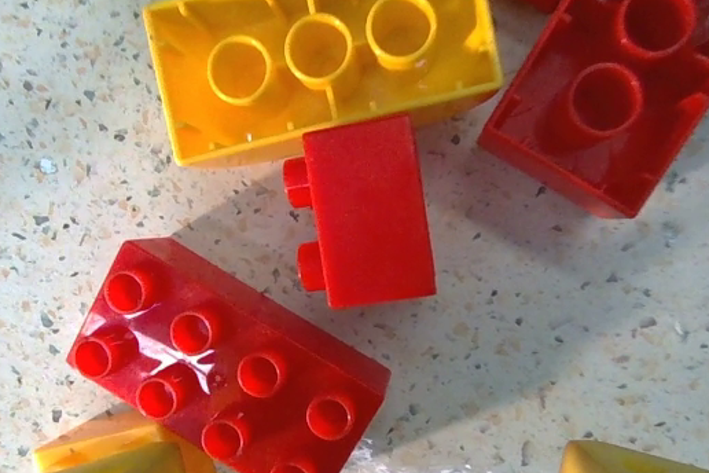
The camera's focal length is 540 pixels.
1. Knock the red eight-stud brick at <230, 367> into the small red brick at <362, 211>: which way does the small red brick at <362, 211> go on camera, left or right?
right
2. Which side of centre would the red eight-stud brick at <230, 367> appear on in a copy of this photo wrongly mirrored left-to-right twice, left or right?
left
